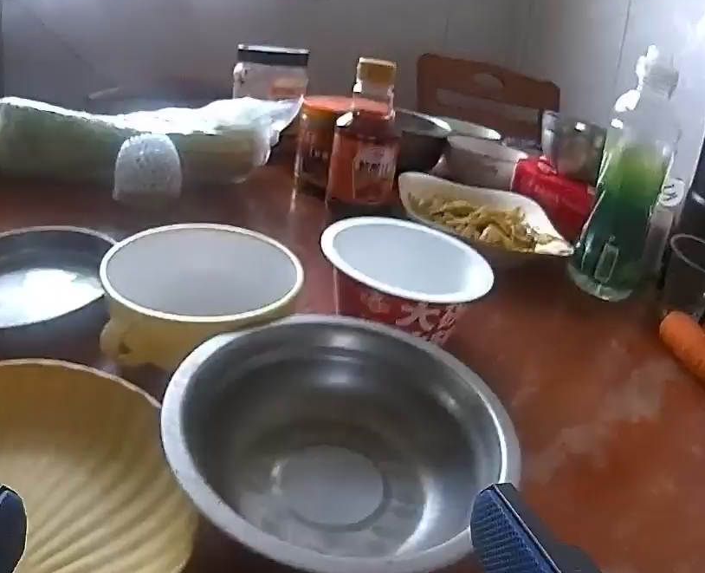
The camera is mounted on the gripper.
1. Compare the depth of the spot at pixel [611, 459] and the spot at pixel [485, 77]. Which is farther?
the spot at pixel [485, 77]
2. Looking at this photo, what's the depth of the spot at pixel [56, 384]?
21.7cm
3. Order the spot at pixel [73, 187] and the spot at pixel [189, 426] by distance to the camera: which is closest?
the spot at pixel [189, 426]
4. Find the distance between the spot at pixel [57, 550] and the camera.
16.5cm
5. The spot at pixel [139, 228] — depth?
42.3cm
